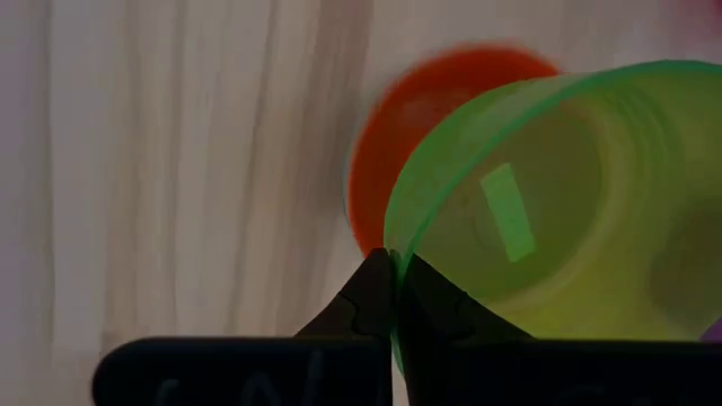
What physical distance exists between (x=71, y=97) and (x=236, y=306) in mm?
131

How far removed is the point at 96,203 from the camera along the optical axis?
0.593 ft

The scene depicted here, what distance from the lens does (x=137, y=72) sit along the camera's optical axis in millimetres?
173

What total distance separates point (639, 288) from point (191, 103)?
8.25 inches

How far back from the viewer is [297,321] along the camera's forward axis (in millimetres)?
214

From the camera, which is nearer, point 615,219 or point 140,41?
point 615,219

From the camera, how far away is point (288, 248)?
0.669 ft

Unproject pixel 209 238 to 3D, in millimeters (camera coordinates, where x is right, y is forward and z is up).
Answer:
(-83, 195, -17)

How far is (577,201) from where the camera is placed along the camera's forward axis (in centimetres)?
13.7

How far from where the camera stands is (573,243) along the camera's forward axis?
0.467ft

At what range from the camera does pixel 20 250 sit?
0.586ft

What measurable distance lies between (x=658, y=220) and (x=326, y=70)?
0.152 m

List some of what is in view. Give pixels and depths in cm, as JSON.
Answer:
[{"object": "orange bowl", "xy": [388, 147], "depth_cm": 18.8}]

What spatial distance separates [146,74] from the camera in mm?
174

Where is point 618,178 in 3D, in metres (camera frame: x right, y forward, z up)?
(0.093, 0.133, 0.010)

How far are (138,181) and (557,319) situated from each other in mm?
201

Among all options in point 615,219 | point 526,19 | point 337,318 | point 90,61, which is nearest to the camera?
point 337,318

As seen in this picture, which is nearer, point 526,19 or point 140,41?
point 140,41
